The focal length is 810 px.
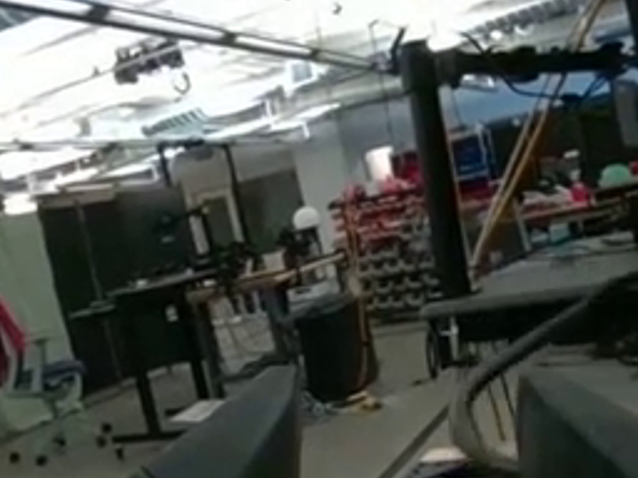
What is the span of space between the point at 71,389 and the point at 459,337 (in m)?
4.023

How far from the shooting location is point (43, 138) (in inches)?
209.90

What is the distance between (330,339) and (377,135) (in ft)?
4.909

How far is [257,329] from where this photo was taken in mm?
4723

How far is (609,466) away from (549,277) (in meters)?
1.201

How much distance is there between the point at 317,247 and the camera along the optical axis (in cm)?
493.4

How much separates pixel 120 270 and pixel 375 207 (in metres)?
1.615

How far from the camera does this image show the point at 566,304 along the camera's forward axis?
3.697 feet

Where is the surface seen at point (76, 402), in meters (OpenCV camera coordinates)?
(-1.446, 0.976, 4.807)

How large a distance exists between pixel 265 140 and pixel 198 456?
521.2cm

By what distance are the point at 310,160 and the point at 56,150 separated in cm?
166.8

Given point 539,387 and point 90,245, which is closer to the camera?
point 539,387

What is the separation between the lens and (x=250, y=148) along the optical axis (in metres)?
5.231

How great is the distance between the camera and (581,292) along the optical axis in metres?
1.110

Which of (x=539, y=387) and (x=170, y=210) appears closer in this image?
(x=539, y=387)

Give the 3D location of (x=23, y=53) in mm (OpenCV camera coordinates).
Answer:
(-1890, -1185, 5222)

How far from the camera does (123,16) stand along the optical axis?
4743mm

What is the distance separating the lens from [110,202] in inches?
198.12

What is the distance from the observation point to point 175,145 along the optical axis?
17.336 ft

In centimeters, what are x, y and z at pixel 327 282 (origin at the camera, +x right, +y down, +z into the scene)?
(5.2, 26.1, 476.5)
